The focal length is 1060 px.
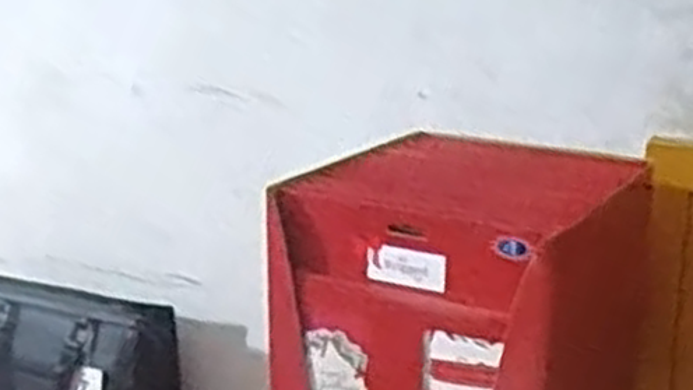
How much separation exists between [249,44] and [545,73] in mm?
320

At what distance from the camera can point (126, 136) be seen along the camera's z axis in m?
1.217

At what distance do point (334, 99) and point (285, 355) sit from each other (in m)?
0.411

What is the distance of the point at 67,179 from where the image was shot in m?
1.266

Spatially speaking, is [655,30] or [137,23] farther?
[137,23]

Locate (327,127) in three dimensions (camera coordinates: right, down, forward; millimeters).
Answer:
(-18, -67, 1088)

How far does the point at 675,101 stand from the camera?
0.908m

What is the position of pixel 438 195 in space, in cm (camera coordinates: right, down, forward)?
(6.2, 0.0, 71.7)

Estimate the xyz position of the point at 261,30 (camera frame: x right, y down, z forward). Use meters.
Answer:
(-0.083, -0.166, 1.104)

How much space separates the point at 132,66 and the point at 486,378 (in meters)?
0.679

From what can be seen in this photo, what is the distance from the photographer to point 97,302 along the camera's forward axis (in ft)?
3.715

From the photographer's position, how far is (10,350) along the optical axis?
1.133 metres

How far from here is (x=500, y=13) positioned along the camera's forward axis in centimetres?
98.4

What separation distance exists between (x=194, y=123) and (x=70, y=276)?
0.257m

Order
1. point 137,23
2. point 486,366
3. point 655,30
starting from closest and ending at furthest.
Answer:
point 486,366
point 655,30
point 137,23

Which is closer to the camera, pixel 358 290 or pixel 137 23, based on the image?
pixel 358 290

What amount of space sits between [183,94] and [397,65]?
0.254m

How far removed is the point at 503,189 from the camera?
0.737 m

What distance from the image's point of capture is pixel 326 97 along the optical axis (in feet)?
3.554

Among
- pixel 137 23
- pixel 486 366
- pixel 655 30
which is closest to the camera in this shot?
pixel 486 366

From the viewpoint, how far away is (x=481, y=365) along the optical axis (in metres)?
0.650

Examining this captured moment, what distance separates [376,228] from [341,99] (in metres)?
0.408
